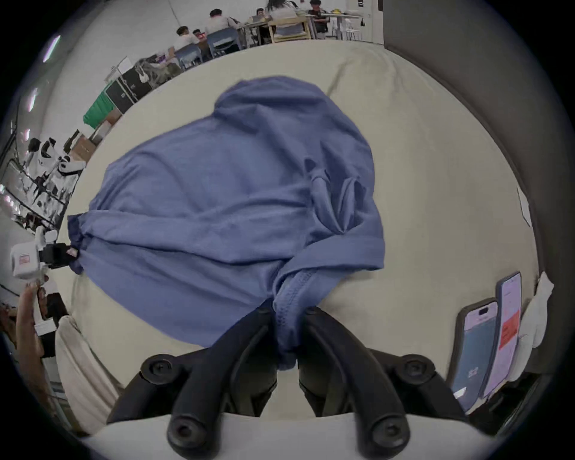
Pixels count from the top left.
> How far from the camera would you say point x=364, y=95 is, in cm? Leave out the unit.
21.9
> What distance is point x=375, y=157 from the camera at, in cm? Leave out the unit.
18.1
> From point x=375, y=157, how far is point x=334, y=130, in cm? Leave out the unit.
7.3
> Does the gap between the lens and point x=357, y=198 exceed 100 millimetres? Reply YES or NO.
YES
